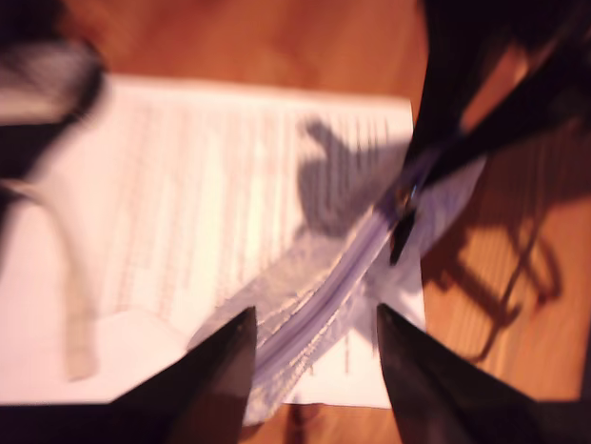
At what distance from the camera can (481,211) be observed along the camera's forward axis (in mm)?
291

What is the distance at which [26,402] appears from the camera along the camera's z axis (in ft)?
0.755

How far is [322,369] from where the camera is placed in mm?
245

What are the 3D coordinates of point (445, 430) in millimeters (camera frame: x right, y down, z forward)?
(29, 40, 82)

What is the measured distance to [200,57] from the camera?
316 mm

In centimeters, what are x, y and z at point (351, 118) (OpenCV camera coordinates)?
(4.0, -7.4, 30.8)

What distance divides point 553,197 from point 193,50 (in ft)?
0.909

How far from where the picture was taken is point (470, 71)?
168mm

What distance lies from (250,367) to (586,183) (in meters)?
0.296

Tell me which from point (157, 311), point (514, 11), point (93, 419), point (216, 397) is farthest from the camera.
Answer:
point (157, 311)

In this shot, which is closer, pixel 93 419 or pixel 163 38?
pixel 93 419

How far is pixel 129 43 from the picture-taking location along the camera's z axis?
1.035 feet

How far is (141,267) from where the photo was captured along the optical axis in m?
0.258

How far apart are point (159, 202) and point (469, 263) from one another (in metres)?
0.202

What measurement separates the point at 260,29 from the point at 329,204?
15.1 cm

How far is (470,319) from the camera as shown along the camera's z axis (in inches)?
10.39

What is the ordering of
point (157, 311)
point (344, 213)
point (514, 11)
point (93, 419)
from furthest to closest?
point (344, 213)
point (157, 311)
point (514, 11)
point (93, 419)

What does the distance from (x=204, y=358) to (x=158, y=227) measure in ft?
0.601

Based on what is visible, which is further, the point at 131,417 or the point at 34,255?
the point at 34,255

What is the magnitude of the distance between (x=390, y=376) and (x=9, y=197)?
25.8 cm

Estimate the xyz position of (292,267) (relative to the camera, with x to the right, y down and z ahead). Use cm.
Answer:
(-0.2, 2.8, 26.5)

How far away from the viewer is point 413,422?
100 mm
